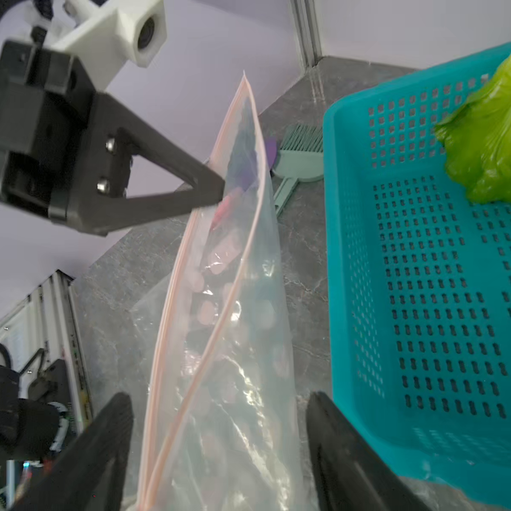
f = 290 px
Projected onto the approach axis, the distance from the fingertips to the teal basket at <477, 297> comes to 16.5cm.
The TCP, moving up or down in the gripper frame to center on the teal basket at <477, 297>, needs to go 7.3cm down.
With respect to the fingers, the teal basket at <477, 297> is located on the right.
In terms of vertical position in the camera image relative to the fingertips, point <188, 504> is further down.
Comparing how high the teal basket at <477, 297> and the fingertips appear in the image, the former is higher.
